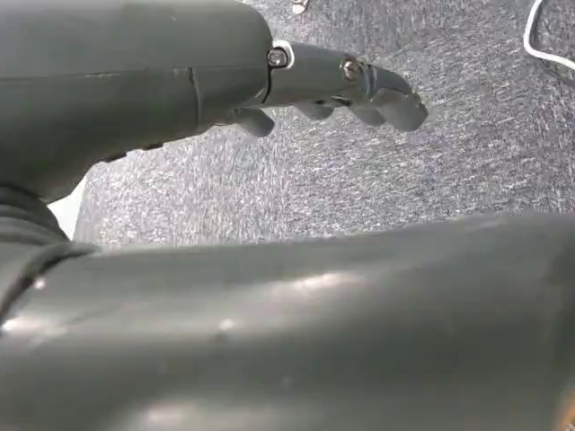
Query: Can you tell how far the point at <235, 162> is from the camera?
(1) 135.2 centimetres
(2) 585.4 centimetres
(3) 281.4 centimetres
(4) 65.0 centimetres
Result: (4)
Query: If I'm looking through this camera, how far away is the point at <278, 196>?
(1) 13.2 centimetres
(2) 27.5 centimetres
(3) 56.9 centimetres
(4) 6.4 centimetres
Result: (3)
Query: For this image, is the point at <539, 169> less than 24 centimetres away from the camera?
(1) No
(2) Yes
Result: (1)
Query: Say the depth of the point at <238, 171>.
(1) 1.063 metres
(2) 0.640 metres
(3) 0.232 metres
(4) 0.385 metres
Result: (2)
